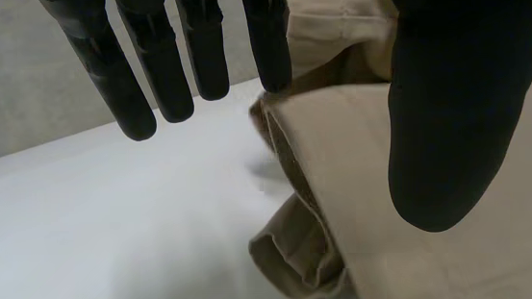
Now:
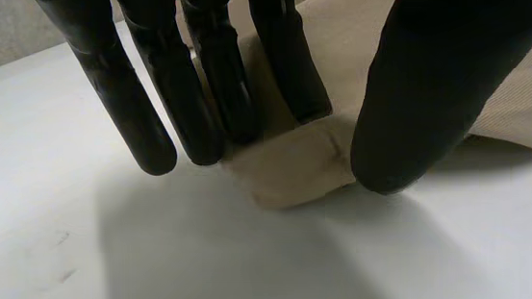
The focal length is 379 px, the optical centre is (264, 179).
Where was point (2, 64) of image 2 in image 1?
[88, 129]
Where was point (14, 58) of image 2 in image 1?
[99, 124]
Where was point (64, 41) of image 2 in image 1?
hidden
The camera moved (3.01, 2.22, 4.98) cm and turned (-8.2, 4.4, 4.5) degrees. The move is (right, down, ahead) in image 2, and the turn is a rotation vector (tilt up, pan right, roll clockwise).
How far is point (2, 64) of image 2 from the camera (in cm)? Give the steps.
Same point in image 1: (88, 129)
Lens distortion: small
With the camera's turn undone = (88, 129) rotated by (8.2, -4.4, -4.5) degrees = (40, 85)
Disparity in x = 40 − 2 = 38 px
Pixels from centre = 40 − 264 = -224 px
Depth = (focal length × move right − pixels from centre × move ahead) / disparity = (379 × 3.01 − (-224) × 4.98) / 38 = (1140.79 − (-1115.52)) / 38 = 2256.31 / 38 = 59.4 cm
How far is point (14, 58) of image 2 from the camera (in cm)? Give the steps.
Same point in image 1: (99, 124)
Lens distortion: small
With the camera's turn undone = (99, 124) rotated by (8.2, -4.4, -4.5) degrees = (51, 79)
Disparity in x = 51 − 14 = 37 px
Pixels from centre = 51 − 264 = -213 px
Depth = (focal length × move right − pixels from centre × move ahead) / disparity = (379 × 3.01 − (-213) × 4.98) / 37 = (1140.79 − (-1060.74)) / 37 = 2201.53 / 37 = 59.5 cm
